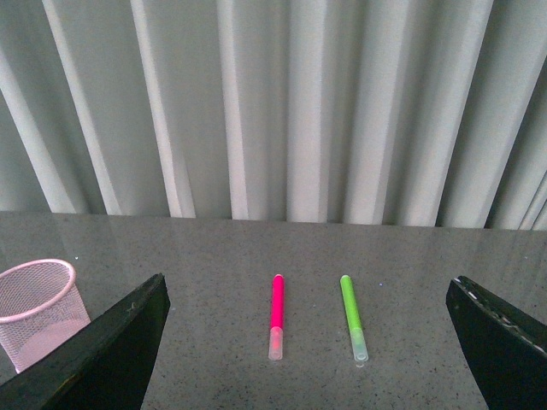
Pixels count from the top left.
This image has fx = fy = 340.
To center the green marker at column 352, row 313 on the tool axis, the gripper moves 9.0 cm right and 25.9 cm down.
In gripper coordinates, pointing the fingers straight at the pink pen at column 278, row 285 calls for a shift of 0.3 cm left and 25.9 cm down.
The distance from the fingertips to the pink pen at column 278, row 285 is 38.2 cm.
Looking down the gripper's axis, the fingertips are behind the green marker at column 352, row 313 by 22.9 cm.
